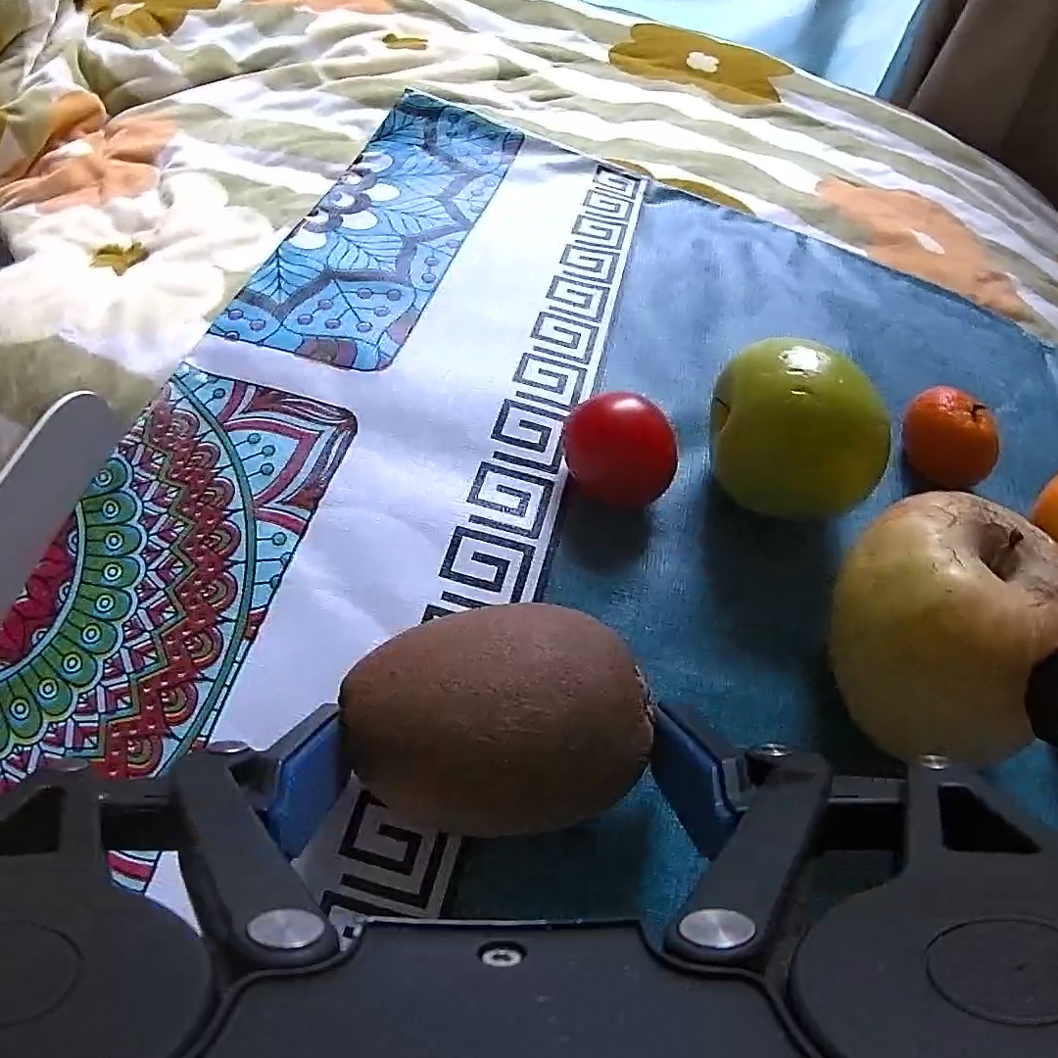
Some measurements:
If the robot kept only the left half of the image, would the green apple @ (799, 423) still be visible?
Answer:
no
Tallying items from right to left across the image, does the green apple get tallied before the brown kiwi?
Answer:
yes
